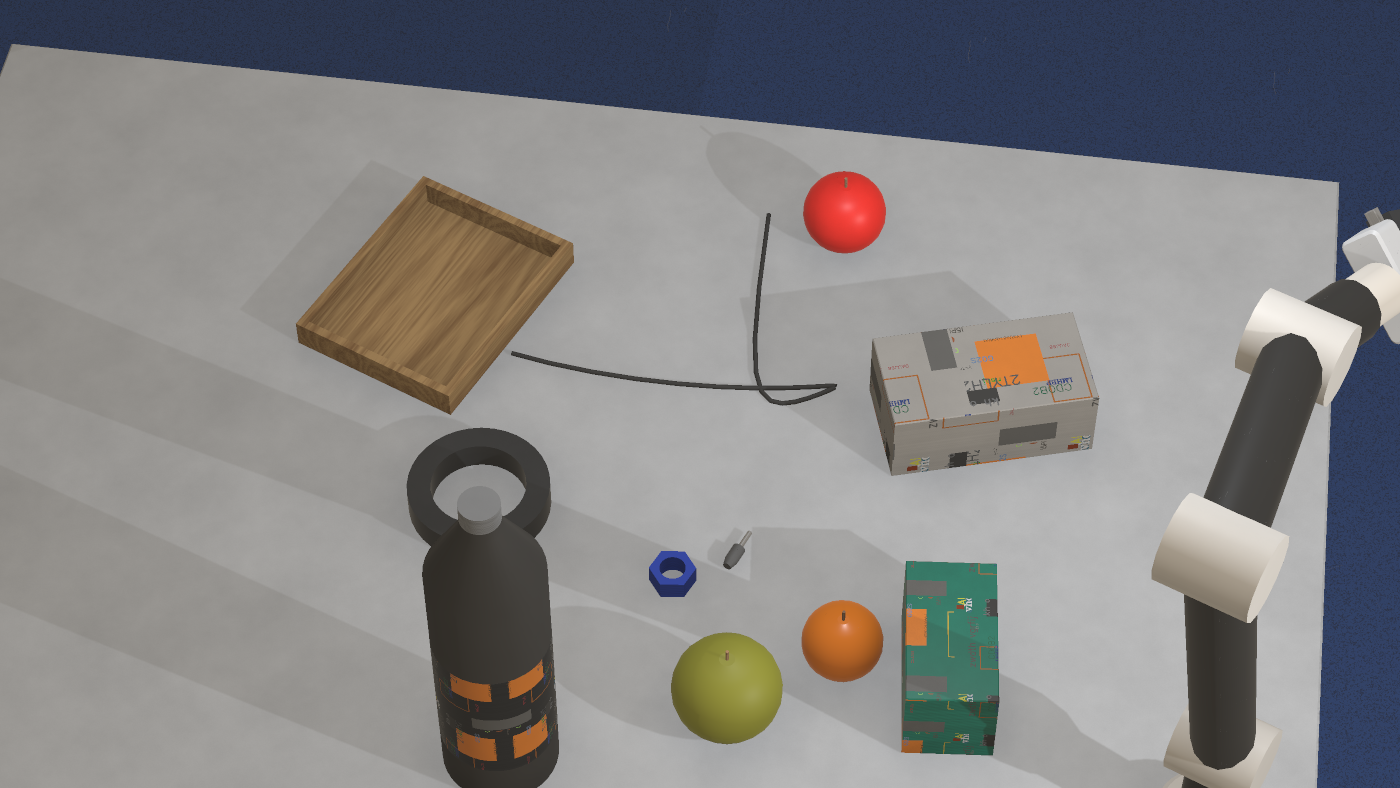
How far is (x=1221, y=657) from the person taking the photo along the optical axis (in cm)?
217.6

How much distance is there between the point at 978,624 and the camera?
2.534 meters

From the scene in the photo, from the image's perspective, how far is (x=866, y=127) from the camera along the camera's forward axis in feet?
12.392

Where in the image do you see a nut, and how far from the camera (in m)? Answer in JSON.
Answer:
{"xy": [672, 563], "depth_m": 2.650}

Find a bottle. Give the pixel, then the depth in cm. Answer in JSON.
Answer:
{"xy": [491, 648], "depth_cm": 237.0}

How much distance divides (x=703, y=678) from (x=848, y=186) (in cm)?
51.2

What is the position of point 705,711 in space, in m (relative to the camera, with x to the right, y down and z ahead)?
(0.004, 0.235, 2.506)

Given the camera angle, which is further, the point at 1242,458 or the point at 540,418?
the point at 540,418

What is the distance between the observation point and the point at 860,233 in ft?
9.255

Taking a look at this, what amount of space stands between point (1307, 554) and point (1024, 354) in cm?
27.3

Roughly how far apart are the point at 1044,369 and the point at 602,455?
1.185ft

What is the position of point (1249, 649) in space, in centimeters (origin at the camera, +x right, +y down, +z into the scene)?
(35.5, 16.5, 218.6)

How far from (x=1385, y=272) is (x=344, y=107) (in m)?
1.030

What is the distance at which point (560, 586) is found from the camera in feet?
8.685

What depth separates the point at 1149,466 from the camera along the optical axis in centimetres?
271.9

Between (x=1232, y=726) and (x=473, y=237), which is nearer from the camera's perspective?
(x=1232, y=726)

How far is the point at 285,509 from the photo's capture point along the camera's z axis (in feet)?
8.841

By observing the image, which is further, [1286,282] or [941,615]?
[1286,282]

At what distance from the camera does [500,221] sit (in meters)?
2.857
